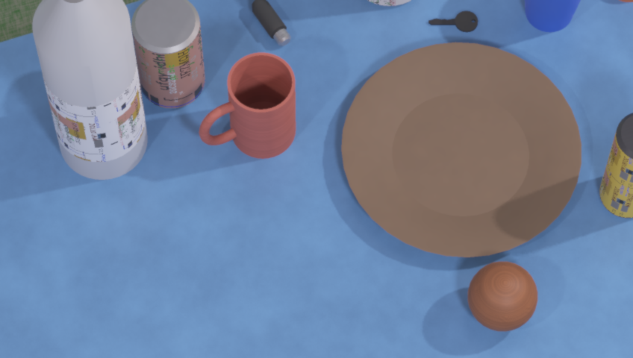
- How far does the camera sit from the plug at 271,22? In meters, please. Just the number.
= 2.2
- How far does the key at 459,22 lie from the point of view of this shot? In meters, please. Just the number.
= 2.2
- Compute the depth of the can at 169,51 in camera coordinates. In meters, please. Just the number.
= 2.0
